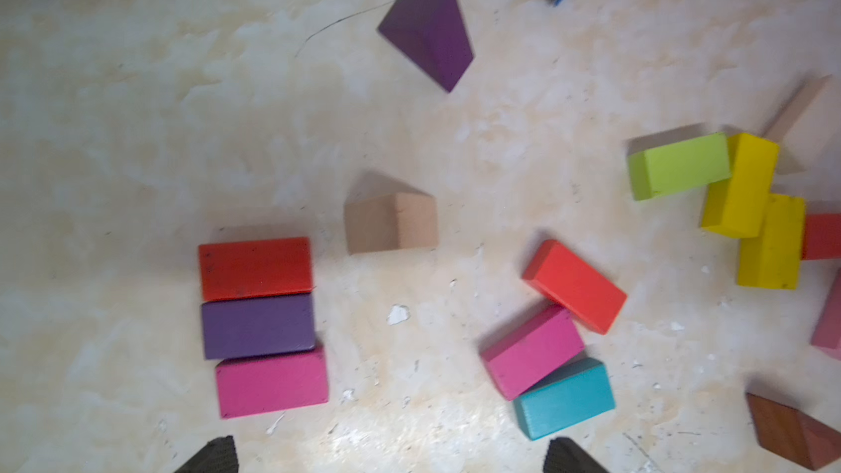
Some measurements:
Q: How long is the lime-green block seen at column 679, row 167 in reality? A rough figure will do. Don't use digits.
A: Six centimetres
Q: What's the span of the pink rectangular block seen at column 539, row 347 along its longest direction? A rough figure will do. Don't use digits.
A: Six centimetres
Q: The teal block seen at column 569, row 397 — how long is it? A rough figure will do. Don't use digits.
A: Six centimetres
